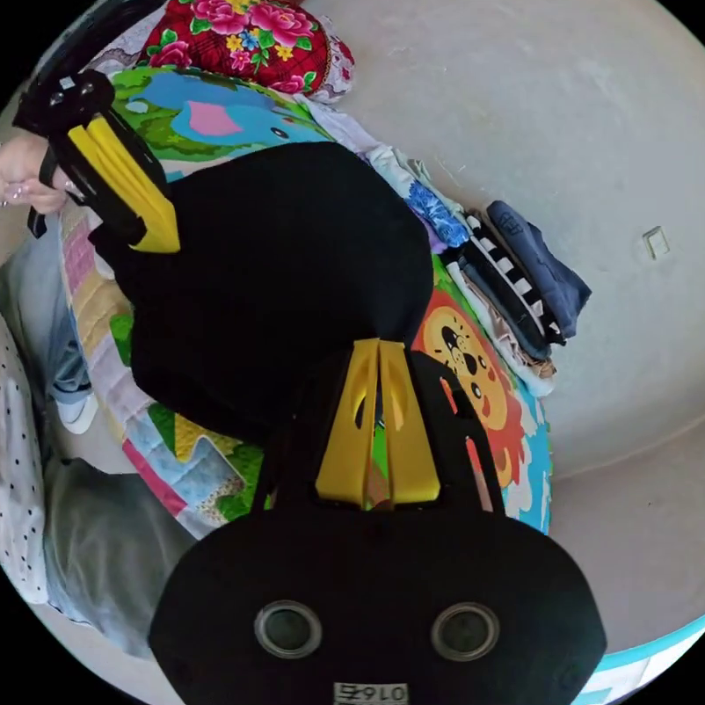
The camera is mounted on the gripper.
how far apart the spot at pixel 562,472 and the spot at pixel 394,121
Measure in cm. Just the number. 261.4
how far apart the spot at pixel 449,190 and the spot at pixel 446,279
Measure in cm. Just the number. 64.5
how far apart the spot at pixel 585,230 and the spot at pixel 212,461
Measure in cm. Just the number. 145.6
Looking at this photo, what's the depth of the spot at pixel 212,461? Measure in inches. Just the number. 7.6
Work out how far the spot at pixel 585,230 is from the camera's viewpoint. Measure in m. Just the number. 0.724
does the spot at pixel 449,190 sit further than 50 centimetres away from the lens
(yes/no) yes
